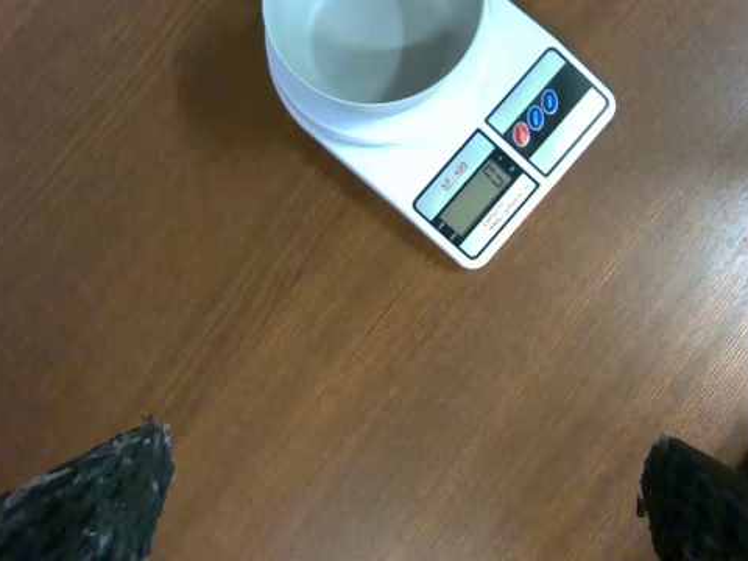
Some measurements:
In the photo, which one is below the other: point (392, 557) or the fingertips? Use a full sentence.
Point (392, 557) appears below the fingertips in the photo.
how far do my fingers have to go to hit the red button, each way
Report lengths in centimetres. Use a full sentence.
To land the fingertips on the red button, translate the gripper 7.2 cm to the right, 1.3 cm up and 27.0 cm forward.
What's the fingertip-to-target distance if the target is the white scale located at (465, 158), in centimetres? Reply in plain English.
Straight-line range from the fingertips to the white scale: 26.2 cm.
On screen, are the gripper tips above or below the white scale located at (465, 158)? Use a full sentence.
In the photo, the gripper tips are below the white scale located at (465, 158).
